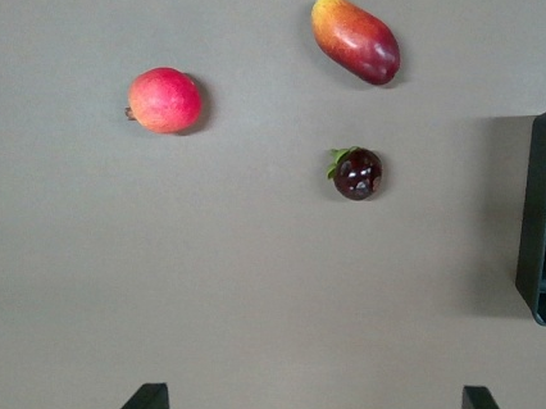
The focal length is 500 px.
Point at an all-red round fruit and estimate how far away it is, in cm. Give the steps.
Location: (164, 96)
Endpoints: (128, 100), (200, 100)
Size in the image = 200 − 128 = 72 px
Actual size ≈ 7.8 cm
Depth = focal length × actual size ÷ size in the image = 500 × 7.8 ÷ 72 = 54.2 cm
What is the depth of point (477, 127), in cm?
60.8
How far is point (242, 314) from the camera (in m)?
0.657
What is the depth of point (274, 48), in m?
0.601
